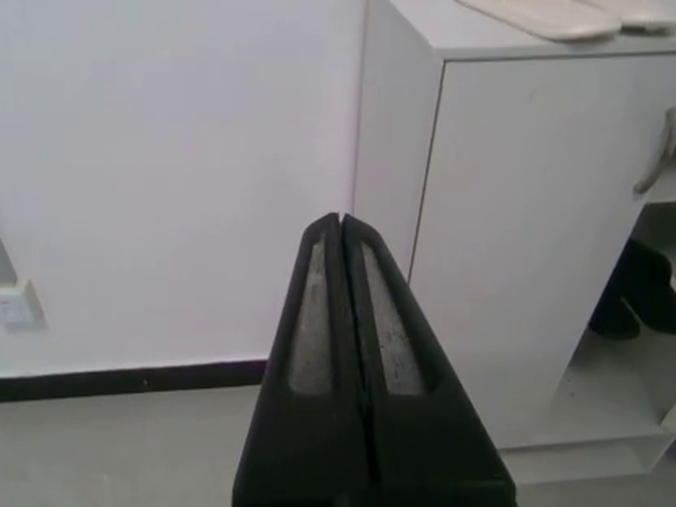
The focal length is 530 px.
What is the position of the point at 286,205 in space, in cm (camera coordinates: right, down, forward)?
(-7.6, -6.9, 75.7)

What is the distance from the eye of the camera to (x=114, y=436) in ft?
2.86

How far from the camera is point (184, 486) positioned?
83.3cm

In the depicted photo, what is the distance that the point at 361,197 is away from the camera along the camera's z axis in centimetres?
70.0

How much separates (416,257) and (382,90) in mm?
185

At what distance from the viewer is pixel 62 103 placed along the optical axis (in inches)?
24.29

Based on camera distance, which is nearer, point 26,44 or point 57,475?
point 26,44

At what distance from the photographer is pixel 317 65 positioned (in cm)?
64.9

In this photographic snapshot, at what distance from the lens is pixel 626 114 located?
18.56 inches

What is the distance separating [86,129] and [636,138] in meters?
0.60

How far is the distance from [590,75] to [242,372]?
721mm

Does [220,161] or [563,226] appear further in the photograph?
[220,161]

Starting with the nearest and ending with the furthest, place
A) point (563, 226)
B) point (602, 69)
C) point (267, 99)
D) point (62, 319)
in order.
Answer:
point (602, 69), point (563, 226), point (267, 99), point (62, 319)

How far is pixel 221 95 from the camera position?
650 millimetres

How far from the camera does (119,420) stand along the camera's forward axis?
89.2 cm

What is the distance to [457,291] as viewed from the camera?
56.7cm

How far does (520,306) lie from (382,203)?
0.628ft

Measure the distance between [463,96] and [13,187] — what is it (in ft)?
1.91

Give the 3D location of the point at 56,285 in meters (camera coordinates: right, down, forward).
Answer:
(-0.429, 0.048, 0.768)

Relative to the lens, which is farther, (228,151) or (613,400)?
(613,400)

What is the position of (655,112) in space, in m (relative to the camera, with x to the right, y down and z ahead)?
(0.273, -0.122, 0.477)

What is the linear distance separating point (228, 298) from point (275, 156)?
260 millimetres

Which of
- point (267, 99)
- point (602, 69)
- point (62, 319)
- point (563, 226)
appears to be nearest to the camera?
point (602, 69)
